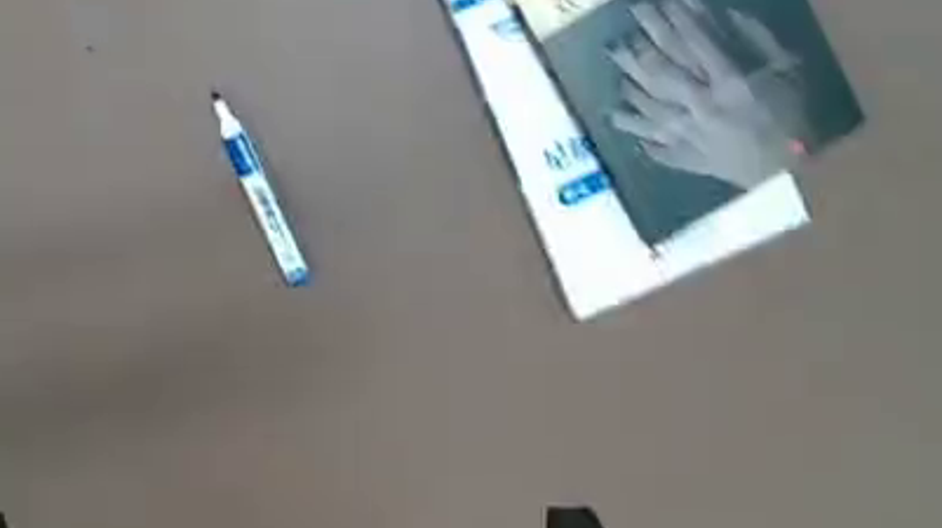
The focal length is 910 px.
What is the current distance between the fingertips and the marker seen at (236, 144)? Approximately 446 millimeters.
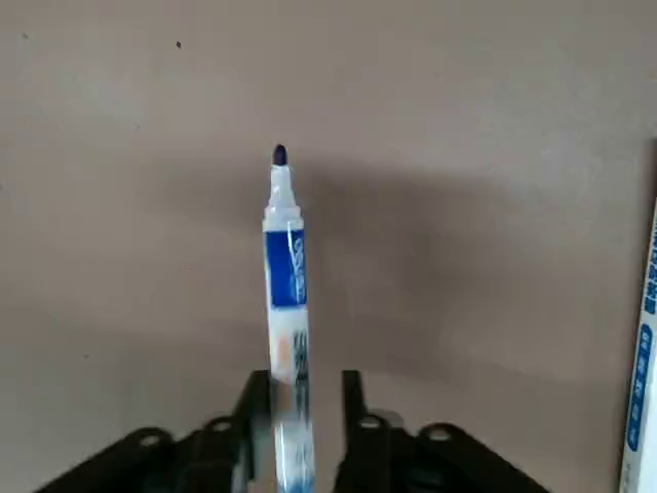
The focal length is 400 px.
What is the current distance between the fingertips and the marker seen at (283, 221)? Approximately 67 millimeters.
